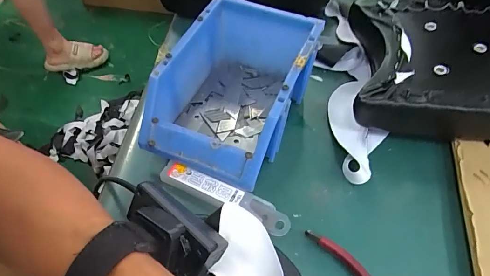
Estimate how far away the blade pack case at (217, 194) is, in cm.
31.6
